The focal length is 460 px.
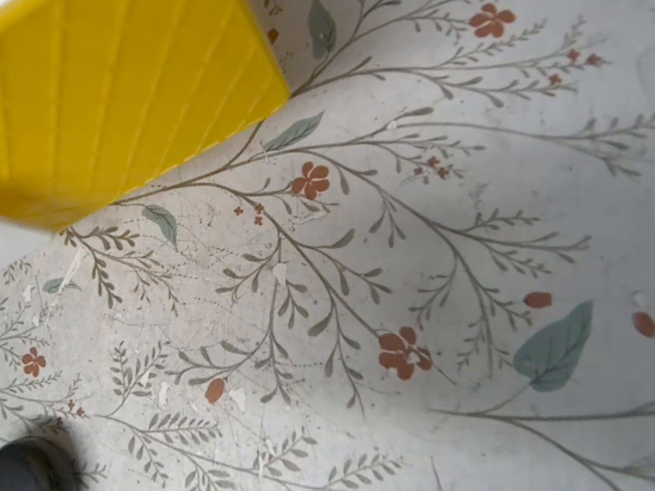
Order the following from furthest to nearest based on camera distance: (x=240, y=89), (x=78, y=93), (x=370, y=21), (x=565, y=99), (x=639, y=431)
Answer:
(x=370, y=21) > (x=565, y=99) > (x=639, y=431) > (x=240, y=89) > (x=78, y=93)

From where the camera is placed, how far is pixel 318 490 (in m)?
0.180

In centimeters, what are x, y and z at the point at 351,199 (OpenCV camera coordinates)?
(0.8, -1.8, 19.8)

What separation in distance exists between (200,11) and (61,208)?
75mm

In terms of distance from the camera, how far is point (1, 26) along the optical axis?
65 mm

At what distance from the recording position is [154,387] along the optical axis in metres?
0.200

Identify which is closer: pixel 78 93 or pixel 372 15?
pixel 78 93

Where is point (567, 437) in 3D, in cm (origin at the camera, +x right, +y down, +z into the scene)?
(8.0, 6.2, 17.0)

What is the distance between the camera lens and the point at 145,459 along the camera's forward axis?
0.195 meters

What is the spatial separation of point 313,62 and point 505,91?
0.081 metres

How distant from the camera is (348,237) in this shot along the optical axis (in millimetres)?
195

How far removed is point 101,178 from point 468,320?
5.41 inches

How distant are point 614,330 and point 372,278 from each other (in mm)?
83

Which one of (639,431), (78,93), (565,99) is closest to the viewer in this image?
(78,93)

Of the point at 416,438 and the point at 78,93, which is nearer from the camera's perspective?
the point at 78,93

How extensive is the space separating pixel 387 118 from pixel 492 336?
3.61 inches

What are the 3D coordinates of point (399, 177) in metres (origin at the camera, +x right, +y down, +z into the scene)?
(0.028, -0.026, 0.196)

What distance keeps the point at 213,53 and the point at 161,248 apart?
13.6cm

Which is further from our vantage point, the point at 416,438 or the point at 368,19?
the point at 368,19

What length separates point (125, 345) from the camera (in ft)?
0.676

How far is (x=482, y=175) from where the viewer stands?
0.190 metres

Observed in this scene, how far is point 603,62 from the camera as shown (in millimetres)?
189

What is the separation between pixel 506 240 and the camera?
0.184 metres
